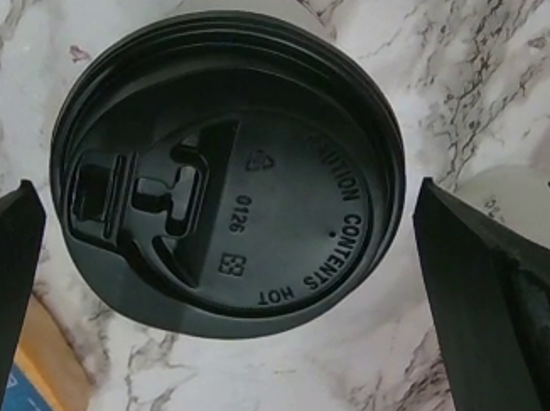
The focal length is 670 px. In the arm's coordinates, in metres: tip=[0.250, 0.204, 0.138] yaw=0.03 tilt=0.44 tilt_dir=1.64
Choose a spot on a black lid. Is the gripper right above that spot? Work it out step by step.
Black lid: pixel (231, 174)
Where the gripper would land: (227, 184)
Error right in the image ≈ 0.001 m
Error up in the image ≈ 0.002 m
Image right, in the arm's axes = (cos(yaw), sin(yaw)) = (cos(0.03), sin(0.03)) = (1.000, 0.030)
Image up, in the arm's axes = (-sin(yaw), cos(yaw)) = (-0.030, 1.000)
Move = error right × image right + error up × image up = 0.001 × (1.000, 0.030) + 0.002 × (-0.030, 1.000) = (0.001, 0.002) m
Goal = tip + move = (0.250, 0.204) + (0.001, 0.002) = (0.251, 0.206) m
Distance to move = √(0.001² + 0.002²) = 0.002 m
Lined up (within 0.02 m)? 0.002 < 0.02, so yes
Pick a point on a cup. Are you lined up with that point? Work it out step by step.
Cup: pixel (539, 206)
Where the gripper would land: (227, 184)
Error right in the image ≈ 0.111 m
Error up in the image ≈ -0.055 m
Image right, in the arm's axes = (cos(yaw), sin(yaw)) = (cos(0.03), sin(0.03)) = (1.000, 0.030)
Image up, in the arm's axes = (-sin(yaw), cos(yaw)) = (-0.030, 1.000)
Move = error right × image right + error up × image up = 0.111 × (1.000, 0.030) + (-0.055) × (-0.030, 1.000) = (0.113, -0.052) m
Goal = tip + move = (0.250, 0.204) + (0.113, -0.052) = (0.363, 0.152) m
Distance to move = √(0.113² + (-0.052)²) = 0.124 m
Lined up (within 0.02 m)? 0.124 ≥ 0.02, so no
